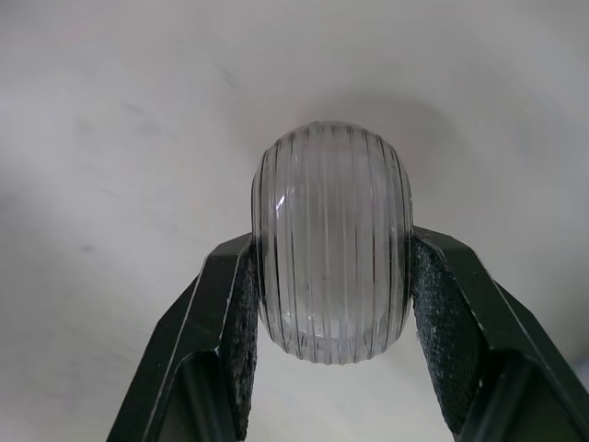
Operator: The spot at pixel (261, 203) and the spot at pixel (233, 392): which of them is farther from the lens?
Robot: the spot at pixel (261, 203)
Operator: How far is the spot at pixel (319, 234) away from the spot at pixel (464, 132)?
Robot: approx. 7.6cm
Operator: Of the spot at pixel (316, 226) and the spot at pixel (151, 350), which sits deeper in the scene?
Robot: the spot at pixel (316, 226)
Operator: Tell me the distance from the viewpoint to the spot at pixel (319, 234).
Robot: approx. 8.6cm
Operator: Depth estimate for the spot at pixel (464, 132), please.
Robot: approx. 12.6cm
